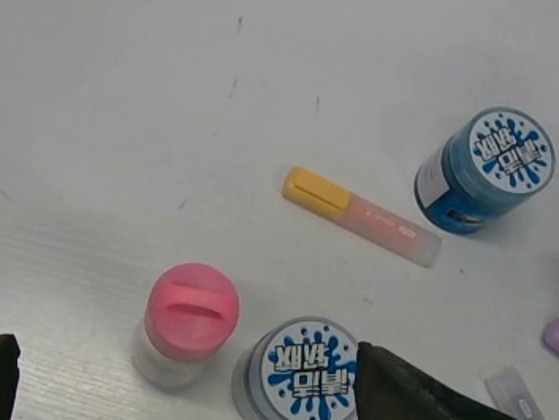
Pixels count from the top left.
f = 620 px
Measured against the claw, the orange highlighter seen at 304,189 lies right.
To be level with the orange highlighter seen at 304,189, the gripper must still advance 24cm.
